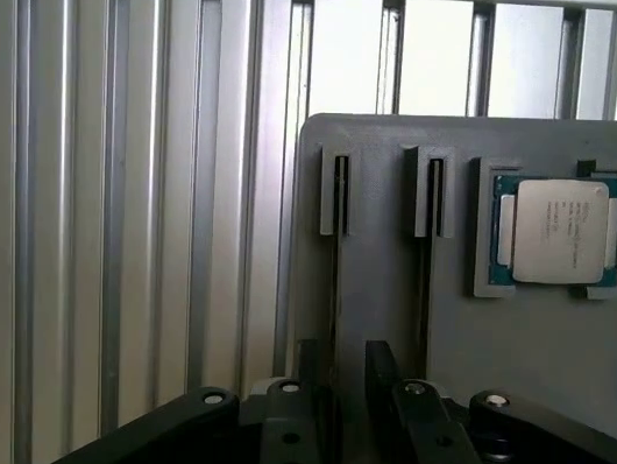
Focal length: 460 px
How far away from the viewer does the spot at pixel 361,176 sit?
[A] 94 millimetres
[B] 195 millimetres
[C] 45 millimetres
B

Can you estimate how far the spot at pixel 361,176 is from the spot at pixel 72,64?
[A] 86 millimetres
[B] 137 millimetres
B

How far back from the lens is the spot at pixel 43,286?
[A] 352 millimetres
[B] 205 millimetres
B

Could you estimate how far the spot at pixel 85,225 is from the camera?
[A] 791 millimetres
[B] 103 millimetres
[C] 401 millimetres
[D] 204 millimetres
D

Determine whether the spot at pixel 508,54 is positioned at a distance of less than 100 millimetres from the camera.
[A] Yes
[B] No
B

From where this photo was taken, how far away is the spot at pixel 410,229?
[A] 515 millimetres
[B] 851 millimetres
[C] 312 millimetres
[D] 189 millimetres
D

What's the distance to the spot at pixel 72,64 from the camera position?
[A] 422 millimetres
[B] 199 millimetres
B

